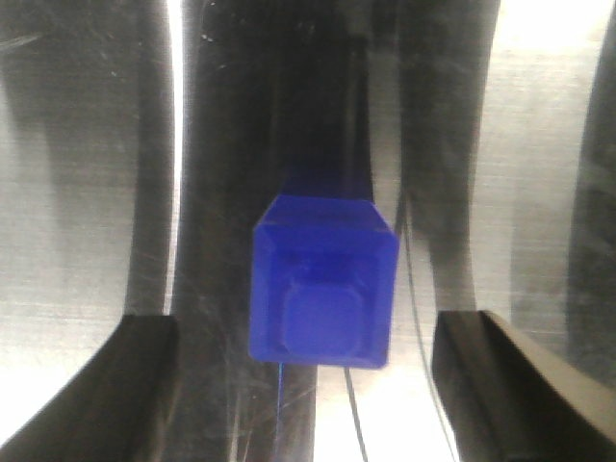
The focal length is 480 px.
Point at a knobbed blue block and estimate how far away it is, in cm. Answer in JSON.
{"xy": [325, 252], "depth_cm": 14.6}
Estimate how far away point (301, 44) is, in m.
0.20
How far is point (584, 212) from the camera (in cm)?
20.0
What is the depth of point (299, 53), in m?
0.20
